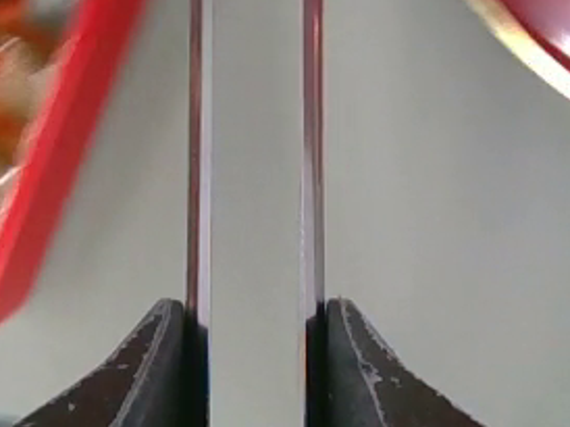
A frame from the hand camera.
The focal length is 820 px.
### The point at column 467, row 290 is how far from the camera (inches)? Tell me briefly.
Somewhere near 13.4 inches.

### The point at column 82, row 9 is how far from the camera (inches)? Tell me briefly.
Somewhere near 10.8 inches.

### The point at column 80, row 415 is how far from the camera (inches)? Tell me briefly.
Somewhere near 3.6 inches.

### The point at column 265, row 26 is how far from the camera (inches)? Tell me briefly.
Somewhere near 12.7 inches.

### The point at column 408, row 123 is how far from the camera (inches)? Tell me briefly.
Somewhere near 12.8 inches.

### The point at column 26, row 305 is how far from the camera (inches)? Tell me briefly.
Somewhere near 14.7 inches.

